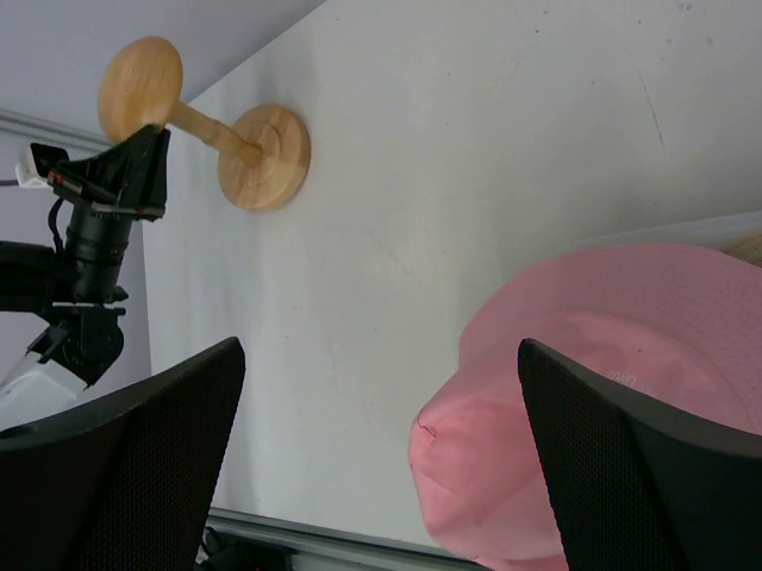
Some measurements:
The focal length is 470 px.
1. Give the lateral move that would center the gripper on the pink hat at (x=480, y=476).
Laterally, the pink hat at (x=480, y=476) lies away from the gripper tips by 0.06 m to the right.
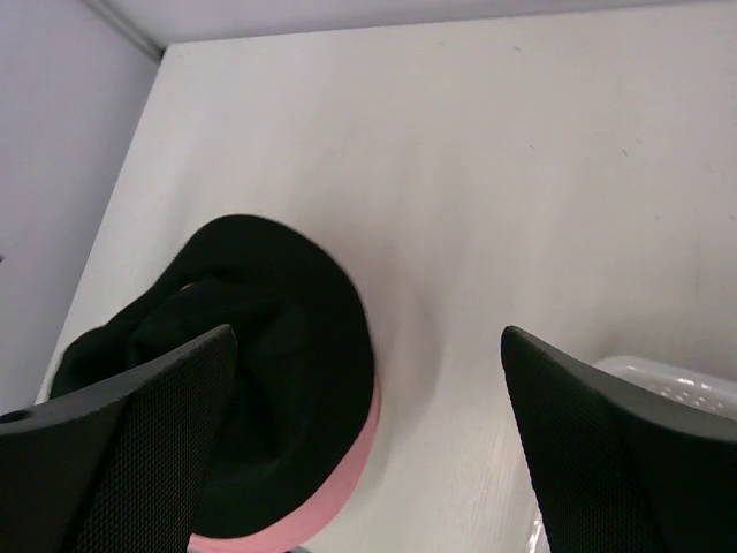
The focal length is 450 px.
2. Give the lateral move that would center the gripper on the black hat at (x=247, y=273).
Laterally, the black hat at (x=247, y=273) lies away from the gripper tips by 0.10 m to the left.
